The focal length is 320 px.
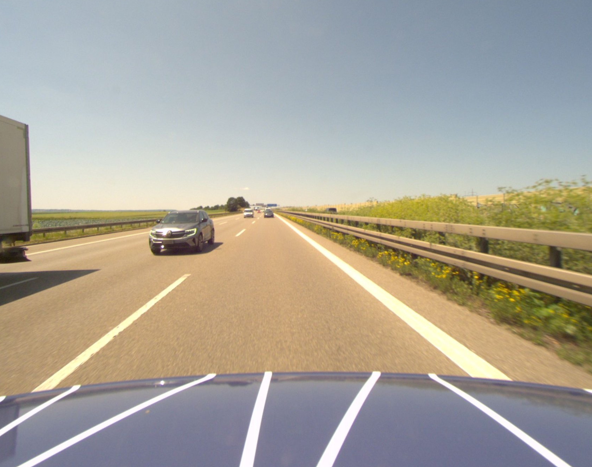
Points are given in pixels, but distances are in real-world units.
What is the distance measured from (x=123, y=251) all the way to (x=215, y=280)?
27.7 ft

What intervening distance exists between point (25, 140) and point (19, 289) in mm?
3904

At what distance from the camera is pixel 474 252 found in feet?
28.4

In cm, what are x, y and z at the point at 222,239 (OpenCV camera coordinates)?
(-432, 30, 1819)

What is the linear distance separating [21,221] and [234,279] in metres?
5.77

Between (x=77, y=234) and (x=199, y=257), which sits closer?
(x=199, y=257)

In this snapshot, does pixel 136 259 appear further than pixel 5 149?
Yes

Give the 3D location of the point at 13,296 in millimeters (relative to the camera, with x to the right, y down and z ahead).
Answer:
(-5926, 1328, 6297)

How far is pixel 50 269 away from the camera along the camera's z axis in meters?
9.33

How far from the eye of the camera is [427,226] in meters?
7.57

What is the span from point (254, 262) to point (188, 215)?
4.41m

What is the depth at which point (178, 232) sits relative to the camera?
1110 cm

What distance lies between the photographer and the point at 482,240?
5429 millimetres

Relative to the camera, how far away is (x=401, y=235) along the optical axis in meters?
9.05

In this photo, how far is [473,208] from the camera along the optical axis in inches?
370

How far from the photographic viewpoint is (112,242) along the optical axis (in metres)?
17.1

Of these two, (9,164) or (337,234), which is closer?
(9,164)

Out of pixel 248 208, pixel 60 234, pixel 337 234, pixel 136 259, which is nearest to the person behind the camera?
pixel 136 259

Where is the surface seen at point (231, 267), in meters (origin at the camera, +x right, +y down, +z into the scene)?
(-1.92, 0.97, 9.30)

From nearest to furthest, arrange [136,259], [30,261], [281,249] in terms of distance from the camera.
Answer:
1. [30,261]
2. [136,259]
3. [281,249]

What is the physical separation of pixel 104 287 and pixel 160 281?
119cm

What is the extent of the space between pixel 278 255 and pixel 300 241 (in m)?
4.77

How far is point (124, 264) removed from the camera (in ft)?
33.7
